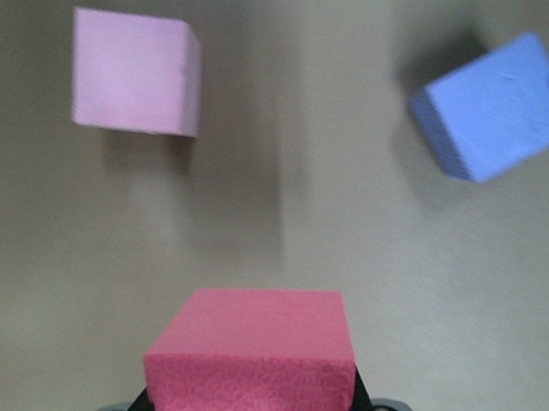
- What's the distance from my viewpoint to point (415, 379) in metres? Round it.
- approx. 0.30 m
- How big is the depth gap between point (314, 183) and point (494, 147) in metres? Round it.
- approx. 0.07 m
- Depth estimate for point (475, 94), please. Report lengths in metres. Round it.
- approx. 0.22 m
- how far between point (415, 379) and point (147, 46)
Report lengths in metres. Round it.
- approx. 0.28 m
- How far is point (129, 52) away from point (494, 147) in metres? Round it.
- approx. 0.21 m
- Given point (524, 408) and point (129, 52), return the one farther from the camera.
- point (524, 408)
